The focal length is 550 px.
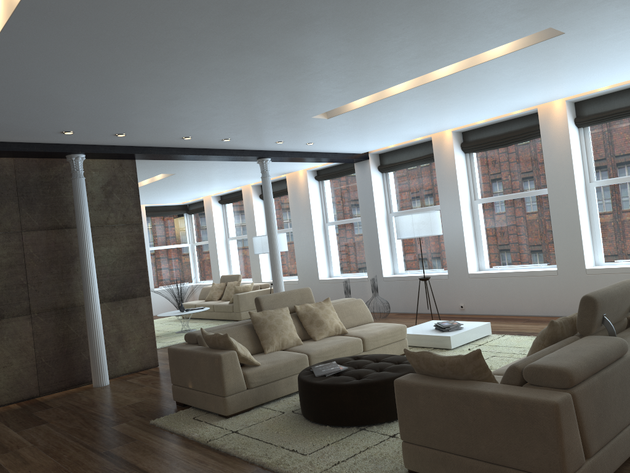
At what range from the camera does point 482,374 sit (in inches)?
120

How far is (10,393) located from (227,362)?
327 centimetres

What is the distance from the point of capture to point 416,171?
9910mm

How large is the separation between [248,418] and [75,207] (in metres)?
3.71

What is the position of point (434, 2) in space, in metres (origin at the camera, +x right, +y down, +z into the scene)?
(0.82, -1.60, 3.74)

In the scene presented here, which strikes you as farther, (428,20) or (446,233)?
(446,233)

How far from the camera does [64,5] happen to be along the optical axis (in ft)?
10.4

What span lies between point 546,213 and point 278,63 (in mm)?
5296

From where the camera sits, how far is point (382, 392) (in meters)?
4.17

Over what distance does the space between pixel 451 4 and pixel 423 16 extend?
226 millimetres

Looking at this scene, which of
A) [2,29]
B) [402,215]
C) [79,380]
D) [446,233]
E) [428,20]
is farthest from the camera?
[446,233]

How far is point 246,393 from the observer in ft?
16.1

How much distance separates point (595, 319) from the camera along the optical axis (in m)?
3.38

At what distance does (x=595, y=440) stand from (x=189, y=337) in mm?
3855

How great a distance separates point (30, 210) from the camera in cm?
667

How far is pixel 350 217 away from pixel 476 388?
27.5 ft

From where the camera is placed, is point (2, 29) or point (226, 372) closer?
point (2, 29)

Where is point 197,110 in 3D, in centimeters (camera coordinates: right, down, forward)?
(-124, -134, 579)

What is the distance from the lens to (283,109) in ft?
20.2

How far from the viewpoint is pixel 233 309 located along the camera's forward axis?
11.4 meters

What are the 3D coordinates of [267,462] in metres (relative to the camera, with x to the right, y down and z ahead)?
(-0.32, 1.53, 3.70)

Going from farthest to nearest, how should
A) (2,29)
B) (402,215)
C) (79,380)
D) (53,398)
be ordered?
(402,215)
(79,380)
(53,398)
(2,29)

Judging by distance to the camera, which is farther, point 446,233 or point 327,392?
point 446,233
